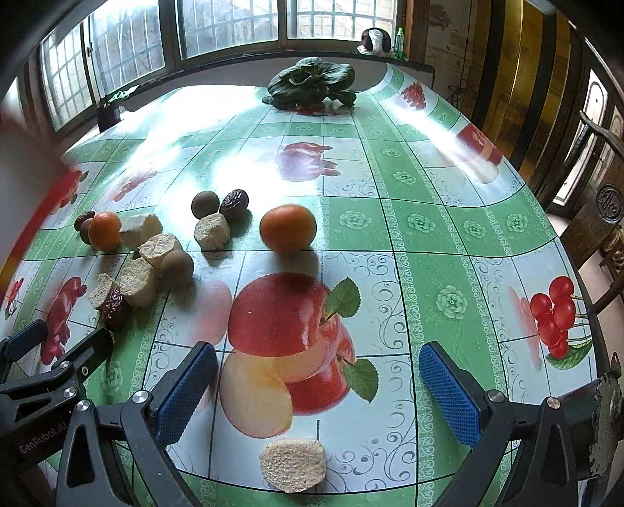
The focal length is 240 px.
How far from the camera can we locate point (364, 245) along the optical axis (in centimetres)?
15.7

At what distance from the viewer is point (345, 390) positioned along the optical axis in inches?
4.12

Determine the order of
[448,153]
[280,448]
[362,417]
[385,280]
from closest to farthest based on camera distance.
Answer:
[280,448] < [362,417] < [385,280] < [448,153]

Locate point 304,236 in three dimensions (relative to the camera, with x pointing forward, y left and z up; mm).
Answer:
(137, 6, 24)

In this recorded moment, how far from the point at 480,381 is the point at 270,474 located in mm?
115

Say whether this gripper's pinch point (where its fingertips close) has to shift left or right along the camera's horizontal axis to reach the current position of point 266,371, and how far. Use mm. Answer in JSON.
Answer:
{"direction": "left", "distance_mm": 25}

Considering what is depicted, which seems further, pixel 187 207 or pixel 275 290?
pixel 187 207

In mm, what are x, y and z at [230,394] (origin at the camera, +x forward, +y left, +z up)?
(103, 41, -57)

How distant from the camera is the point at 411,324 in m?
0.123

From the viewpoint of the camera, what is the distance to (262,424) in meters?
0.095

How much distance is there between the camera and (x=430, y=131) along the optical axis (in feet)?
0.856

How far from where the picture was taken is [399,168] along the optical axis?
222mm

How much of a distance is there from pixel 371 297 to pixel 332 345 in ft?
0.119

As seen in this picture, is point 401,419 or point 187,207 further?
point 187,207

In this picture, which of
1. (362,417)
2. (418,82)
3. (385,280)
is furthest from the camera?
(418,82)

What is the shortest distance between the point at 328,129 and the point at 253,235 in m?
0.222

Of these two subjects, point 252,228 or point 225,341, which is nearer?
point 225,341

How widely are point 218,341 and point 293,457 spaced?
0.234 ft

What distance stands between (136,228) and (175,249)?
4.2 centimetres

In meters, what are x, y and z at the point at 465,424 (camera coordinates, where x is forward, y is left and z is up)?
(0.060, -0.053, -0.051)

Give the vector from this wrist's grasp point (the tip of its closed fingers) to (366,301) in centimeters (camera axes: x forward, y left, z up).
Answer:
(0.4, -2.8, 2.3)

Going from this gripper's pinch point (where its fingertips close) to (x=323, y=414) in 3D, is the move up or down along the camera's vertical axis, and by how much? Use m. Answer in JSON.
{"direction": "down", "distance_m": 0.027}

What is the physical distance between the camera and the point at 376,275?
14.3cm

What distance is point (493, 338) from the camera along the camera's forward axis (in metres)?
0.115

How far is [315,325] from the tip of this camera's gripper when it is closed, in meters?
0.012

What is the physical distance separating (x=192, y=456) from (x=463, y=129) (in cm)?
39.0

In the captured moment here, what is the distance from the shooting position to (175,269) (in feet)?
0.427
